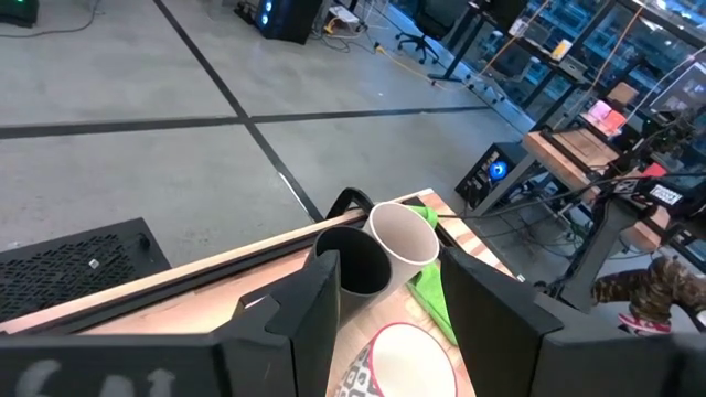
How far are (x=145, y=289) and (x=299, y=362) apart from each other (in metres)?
0.509

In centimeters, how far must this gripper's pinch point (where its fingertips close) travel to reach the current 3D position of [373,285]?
24.0

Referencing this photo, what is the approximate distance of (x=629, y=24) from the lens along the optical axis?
3651 millimetres

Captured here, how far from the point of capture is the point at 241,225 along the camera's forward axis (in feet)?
5.514

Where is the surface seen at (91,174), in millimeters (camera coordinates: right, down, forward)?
(-1134, -116, 1510)

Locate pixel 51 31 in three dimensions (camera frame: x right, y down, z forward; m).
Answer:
(-1.747, -0.976, 2.024)

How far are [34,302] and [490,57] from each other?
5219 millimetres

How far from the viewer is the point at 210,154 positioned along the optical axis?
1.919m

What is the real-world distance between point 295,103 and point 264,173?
0.930m

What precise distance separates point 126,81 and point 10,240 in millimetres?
1174

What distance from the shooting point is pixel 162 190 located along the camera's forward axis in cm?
162.3

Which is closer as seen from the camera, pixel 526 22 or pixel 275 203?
pixel 275 203

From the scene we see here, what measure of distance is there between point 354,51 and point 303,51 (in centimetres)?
84.2

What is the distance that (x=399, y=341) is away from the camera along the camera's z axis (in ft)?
1.024

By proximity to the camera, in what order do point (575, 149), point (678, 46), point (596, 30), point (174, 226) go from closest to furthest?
point (174, 226)
point (575, 149)
point (678, 46)
point (596, 30)

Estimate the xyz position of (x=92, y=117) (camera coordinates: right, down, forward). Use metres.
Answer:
(-1.292, -0.413, 1.726)

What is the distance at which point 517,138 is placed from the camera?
4.612 m

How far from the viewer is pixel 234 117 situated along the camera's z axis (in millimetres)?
2252

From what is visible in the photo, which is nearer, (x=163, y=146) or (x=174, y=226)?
(x=174, y=226)

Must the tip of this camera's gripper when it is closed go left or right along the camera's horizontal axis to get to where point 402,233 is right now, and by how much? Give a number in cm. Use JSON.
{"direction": "right", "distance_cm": 4.4}

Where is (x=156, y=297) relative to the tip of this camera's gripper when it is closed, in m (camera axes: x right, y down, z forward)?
(-0.283, 0.110, 0.373)

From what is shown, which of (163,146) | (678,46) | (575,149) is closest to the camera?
(163,146)

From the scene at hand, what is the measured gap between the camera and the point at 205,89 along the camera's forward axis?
2312mm

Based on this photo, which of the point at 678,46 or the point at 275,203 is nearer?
the point at 275,203

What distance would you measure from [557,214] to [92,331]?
3.207 meters

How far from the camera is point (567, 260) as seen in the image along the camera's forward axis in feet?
9.026

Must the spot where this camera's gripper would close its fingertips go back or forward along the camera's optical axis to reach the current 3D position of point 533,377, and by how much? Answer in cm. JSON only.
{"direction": "back", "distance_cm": 5.0}
